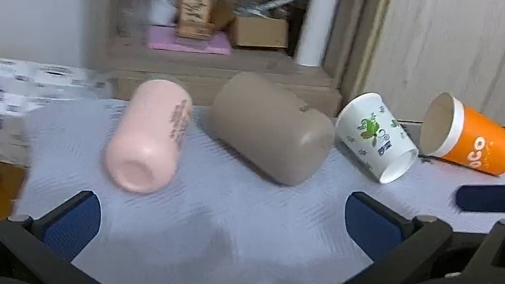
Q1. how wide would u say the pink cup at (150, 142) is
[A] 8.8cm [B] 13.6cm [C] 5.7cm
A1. C

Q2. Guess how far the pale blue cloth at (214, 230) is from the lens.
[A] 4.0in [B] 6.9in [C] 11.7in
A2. C

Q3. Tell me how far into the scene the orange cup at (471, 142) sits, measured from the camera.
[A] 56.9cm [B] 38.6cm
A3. B

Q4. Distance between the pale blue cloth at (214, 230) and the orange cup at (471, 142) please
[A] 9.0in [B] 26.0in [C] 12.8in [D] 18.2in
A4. C

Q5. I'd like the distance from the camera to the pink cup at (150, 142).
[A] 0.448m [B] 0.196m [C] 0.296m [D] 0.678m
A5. C

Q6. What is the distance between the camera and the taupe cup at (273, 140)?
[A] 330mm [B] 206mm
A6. A

